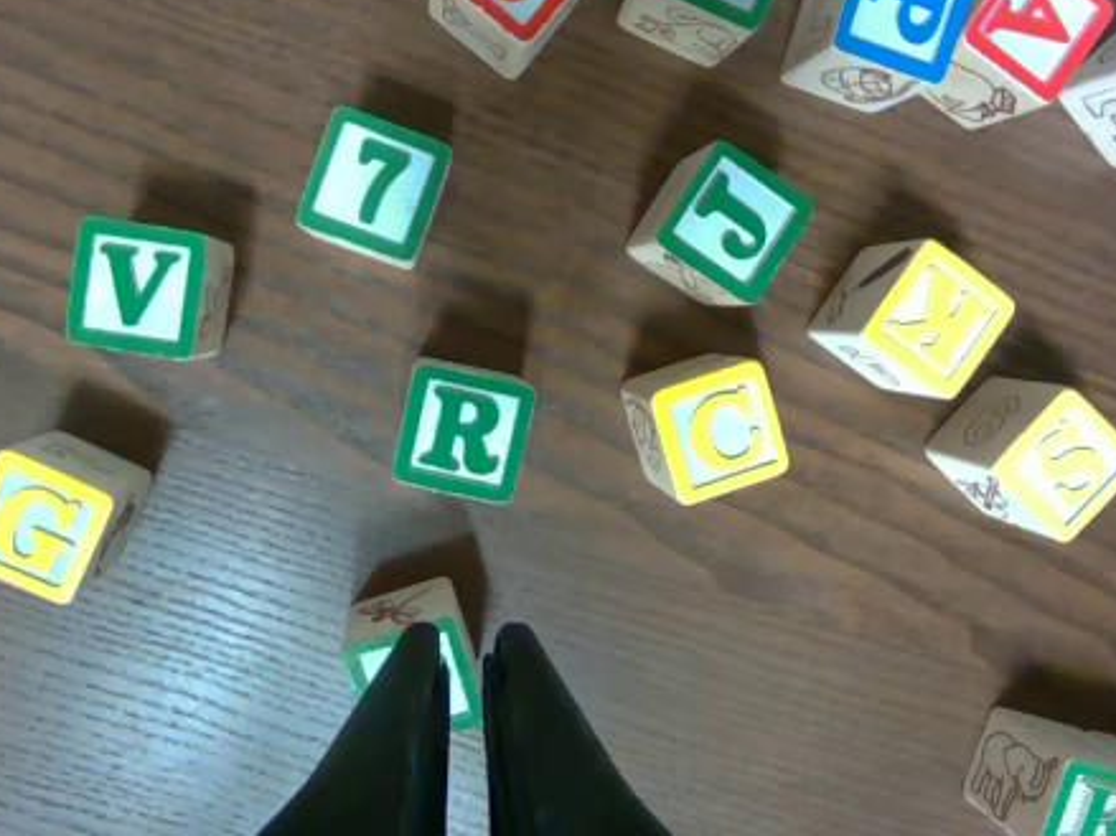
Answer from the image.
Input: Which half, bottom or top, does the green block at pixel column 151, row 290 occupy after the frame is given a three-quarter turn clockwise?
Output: bottom
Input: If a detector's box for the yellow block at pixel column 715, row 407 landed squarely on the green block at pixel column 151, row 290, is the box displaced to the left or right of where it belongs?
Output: left
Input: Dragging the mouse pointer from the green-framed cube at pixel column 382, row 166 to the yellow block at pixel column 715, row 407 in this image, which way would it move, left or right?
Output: right
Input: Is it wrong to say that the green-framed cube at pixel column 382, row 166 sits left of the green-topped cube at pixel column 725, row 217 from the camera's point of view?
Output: no
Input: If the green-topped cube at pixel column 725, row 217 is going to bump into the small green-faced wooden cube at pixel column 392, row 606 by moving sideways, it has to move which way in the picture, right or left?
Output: left
